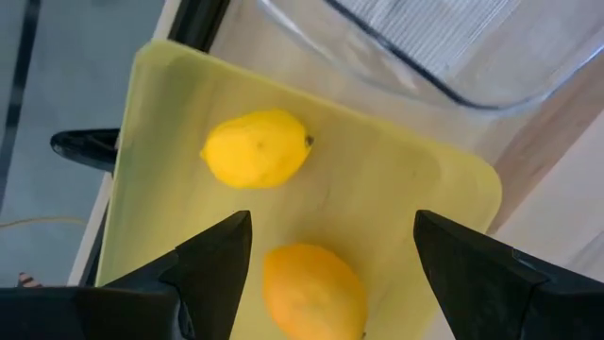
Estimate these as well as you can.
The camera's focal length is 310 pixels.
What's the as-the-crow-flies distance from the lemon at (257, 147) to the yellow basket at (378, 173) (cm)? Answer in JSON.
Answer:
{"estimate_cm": 8}
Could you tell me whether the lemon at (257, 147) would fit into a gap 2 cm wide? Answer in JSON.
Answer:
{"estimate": false}
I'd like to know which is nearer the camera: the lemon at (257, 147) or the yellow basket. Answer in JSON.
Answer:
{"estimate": "lemon"}
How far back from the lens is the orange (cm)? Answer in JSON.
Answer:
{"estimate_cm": 18}
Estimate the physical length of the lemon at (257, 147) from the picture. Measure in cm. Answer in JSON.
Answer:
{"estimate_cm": 6}
